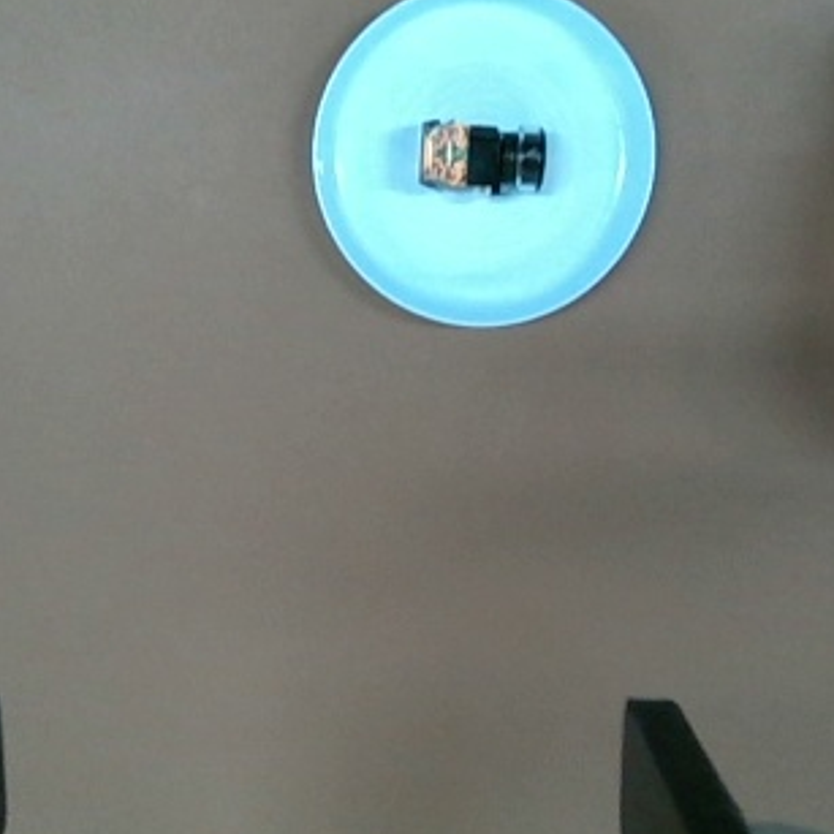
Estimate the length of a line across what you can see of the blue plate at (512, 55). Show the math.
Actual size: about 18.7 cm
Edge pixels: (313, 152), (656, 152)
Size in pixels = 656 - 313 = 343 px
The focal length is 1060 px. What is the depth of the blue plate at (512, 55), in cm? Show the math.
Depth = focal length * actual size / size in pixels = 1060 * 18.7 / 343 = 57.8 cm
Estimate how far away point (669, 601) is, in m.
0.627
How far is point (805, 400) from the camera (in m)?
0.610
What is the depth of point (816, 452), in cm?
61.4
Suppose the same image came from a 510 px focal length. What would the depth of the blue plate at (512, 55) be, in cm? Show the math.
Depth = focal length * actual size / size in pixels = 510 * 18.7 / 343 = 27.8 cm
